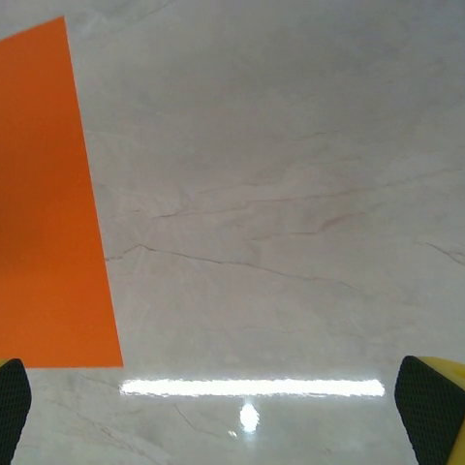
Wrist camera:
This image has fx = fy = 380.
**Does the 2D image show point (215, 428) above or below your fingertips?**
below

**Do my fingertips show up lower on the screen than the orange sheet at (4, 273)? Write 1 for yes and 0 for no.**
1

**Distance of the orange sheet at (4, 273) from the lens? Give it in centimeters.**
22.9

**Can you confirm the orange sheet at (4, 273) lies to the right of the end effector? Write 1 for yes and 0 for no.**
0

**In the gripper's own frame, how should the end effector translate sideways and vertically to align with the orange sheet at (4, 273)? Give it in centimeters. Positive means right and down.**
(-12.4, 5.0)

